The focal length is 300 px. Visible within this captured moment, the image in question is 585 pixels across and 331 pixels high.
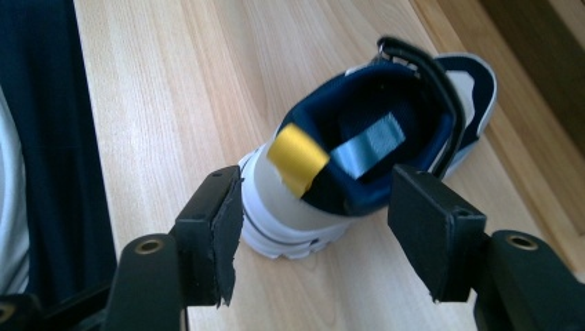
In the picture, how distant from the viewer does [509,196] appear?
24.7 centimetres

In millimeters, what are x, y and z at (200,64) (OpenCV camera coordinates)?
(-74, -82, 244)

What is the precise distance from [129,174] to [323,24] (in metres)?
0.21

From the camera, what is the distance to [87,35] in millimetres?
238

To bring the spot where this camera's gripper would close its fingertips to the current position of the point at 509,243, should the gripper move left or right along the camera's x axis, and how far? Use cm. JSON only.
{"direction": "right", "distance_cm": 3.8}

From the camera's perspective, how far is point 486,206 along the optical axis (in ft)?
0.79

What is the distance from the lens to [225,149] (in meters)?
0.22

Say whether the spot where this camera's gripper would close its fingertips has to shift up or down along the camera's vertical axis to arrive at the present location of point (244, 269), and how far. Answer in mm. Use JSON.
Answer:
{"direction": "down", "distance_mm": 62}

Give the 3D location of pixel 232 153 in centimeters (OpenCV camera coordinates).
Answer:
(-4.4, -0.9, 22.2)

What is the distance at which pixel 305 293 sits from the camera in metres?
0.20

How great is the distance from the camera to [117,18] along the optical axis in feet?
0.81

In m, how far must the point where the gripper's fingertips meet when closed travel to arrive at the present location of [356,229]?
0.12

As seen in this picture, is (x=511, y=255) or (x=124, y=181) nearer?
(x=511, y=255)

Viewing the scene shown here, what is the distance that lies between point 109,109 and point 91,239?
11.0 centimetres

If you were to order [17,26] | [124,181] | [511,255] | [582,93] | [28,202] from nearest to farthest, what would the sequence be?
1. [511,255]
2. [124,181]
3. [28,202]
4. [17,26]
5. [582,93]

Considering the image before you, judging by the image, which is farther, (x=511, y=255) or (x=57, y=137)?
(x=57, y=137)

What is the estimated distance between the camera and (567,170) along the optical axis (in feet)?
0.85

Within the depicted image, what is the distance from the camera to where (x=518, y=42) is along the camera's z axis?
305 millimetres

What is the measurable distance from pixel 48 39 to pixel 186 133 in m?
0.16

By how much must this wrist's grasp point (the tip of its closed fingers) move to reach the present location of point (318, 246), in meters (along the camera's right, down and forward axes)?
(0.008, 0.047, 0.084)

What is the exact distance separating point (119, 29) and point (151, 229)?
0.550 feet

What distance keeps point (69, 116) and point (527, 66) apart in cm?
43.3

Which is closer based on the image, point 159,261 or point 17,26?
point 159,261

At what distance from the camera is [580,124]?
279 mm

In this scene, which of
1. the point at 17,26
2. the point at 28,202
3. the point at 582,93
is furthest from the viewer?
the point at 582,93

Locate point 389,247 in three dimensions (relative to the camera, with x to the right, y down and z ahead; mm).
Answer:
(71, 60, 217)

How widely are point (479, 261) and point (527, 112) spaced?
279mm
